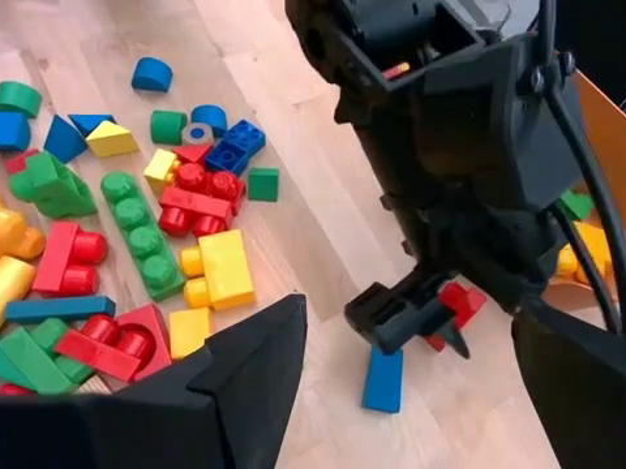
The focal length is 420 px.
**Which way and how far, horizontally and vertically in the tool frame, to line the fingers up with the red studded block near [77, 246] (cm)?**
26.8 left and 8.0 down

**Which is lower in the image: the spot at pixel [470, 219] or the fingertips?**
the fingertips

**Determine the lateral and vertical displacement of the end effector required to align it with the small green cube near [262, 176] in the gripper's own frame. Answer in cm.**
12.6 left and 3.9 down

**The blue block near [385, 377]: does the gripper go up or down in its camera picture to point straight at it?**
down

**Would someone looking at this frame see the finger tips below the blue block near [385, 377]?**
no

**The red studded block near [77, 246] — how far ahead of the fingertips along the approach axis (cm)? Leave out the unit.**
24.0

